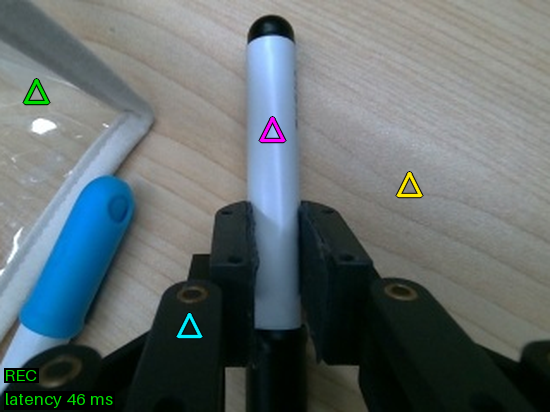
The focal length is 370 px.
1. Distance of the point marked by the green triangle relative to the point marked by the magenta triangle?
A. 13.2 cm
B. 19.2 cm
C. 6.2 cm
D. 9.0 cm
D
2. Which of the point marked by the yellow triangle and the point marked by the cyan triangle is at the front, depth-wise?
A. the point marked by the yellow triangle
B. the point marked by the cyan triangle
B
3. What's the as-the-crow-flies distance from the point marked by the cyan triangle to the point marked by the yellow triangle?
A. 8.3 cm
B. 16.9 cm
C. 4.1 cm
A
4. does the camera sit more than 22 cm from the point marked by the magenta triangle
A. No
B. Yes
A
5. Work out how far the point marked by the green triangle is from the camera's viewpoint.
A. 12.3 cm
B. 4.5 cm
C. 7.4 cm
A
